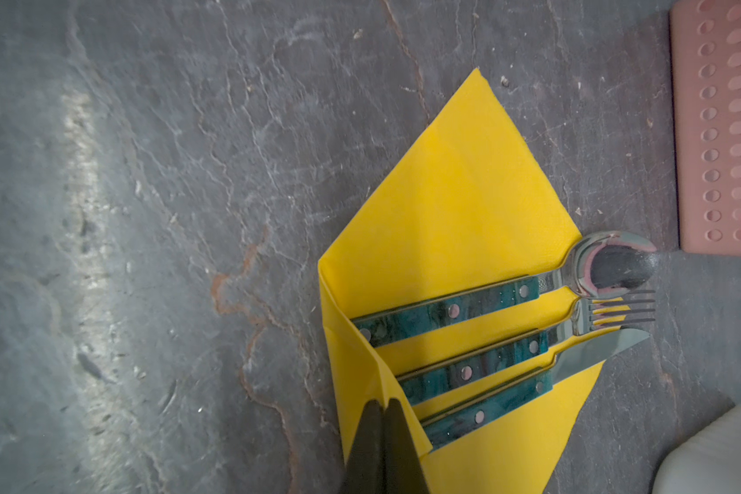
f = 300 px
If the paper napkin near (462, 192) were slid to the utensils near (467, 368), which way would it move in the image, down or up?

Down.

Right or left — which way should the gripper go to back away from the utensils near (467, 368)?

Left.

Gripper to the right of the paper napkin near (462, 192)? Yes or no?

No.

